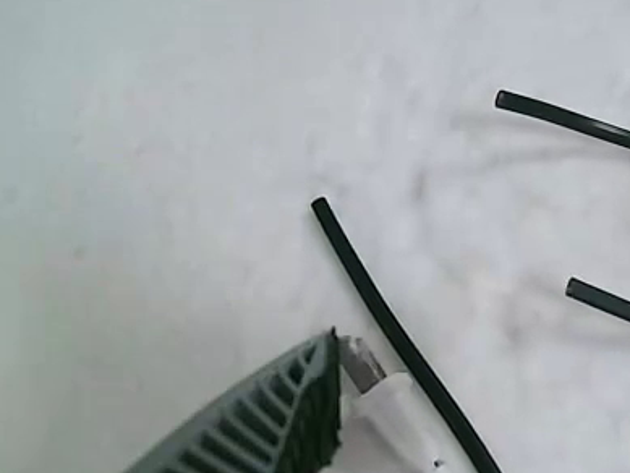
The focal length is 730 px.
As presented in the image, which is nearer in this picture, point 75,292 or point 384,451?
point 384,451

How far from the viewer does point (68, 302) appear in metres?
0.236

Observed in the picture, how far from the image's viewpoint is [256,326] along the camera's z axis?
0.219 metres

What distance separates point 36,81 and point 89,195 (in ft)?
0.197

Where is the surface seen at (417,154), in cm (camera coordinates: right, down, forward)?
(3.3, -2.7, 23.6)

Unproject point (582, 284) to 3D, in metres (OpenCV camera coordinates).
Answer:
(0.075, 0.014, 0.201)

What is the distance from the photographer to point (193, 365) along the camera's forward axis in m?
0.218

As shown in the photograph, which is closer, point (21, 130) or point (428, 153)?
point (428, 153)

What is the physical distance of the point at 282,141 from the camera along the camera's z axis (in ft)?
0.817

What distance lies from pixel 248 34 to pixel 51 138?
80 millimetres

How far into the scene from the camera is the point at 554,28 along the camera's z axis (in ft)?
0.819

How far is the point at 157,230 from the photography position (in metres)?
0.242

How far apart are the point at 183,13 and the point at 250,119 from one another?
0.202 ft

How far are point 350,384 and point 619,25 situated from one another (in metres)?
0.155

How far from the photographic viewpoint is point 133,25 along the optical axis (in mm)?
288

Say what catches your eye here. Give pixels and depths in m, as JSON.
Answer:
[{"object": "small white plug", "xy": [399, 412], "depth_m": 0.180}]

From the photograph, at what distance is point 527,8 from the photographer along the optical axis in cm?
25.6

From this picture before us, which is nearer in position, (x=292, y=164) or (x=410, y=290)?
(x=410, y=290)
